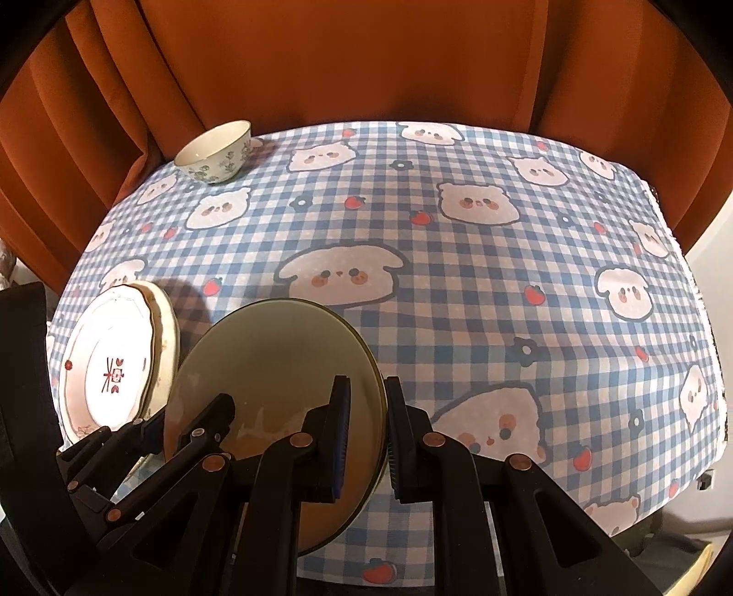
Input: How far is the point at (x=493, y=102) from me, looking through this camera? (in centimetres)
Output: 34 centimetres
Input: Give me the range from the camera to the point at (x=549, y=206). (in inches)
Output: 12 inches
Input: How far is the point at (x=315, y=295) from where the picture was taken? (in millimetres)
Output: 252 millimetres
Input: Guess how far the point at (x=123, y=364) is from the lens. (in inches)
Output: 8 inches
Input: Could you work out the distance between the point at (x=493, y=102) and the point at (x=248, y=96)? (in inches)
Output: 16 inches
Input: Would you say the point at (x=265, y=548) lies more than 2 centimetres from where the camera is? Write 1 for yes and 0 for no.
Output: 1
